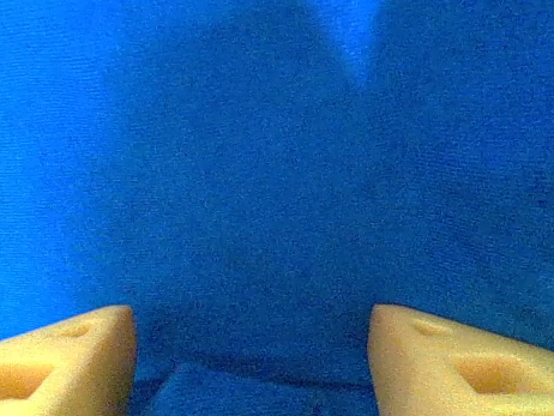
move to the shirt near (x=227, y=98) in tool frame (centimeters; count right and up and forward as positive):
(-0.5, 4.0, 2.3)
